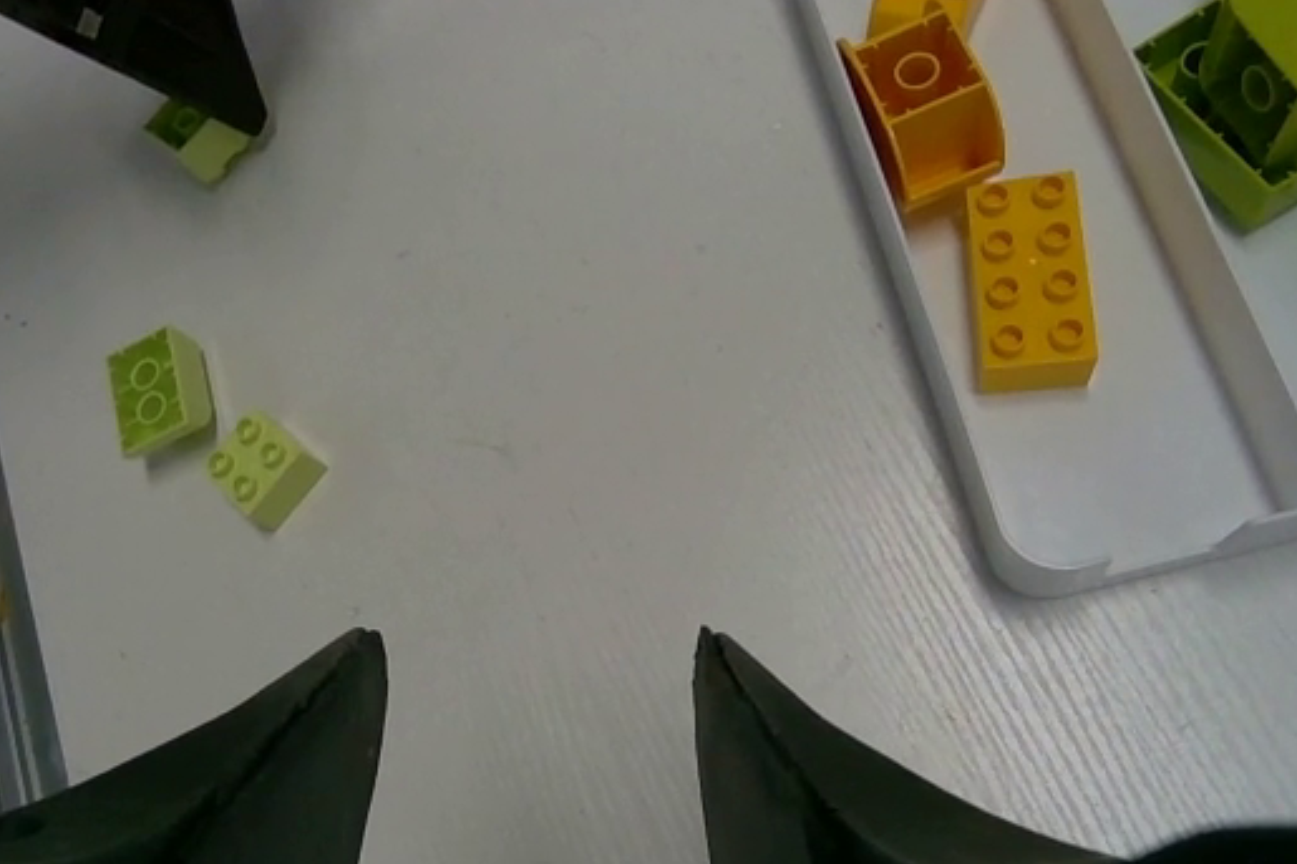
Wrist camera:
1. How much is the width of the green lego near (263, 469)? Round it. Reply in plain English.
Around 4 cm, I'd say.
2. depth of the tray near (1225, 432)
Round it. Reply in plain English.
I'd estimate 29 cm.
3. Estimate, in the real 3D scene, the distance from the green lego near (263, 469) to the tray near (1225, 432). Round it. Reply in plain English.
Approximately 32 cm.
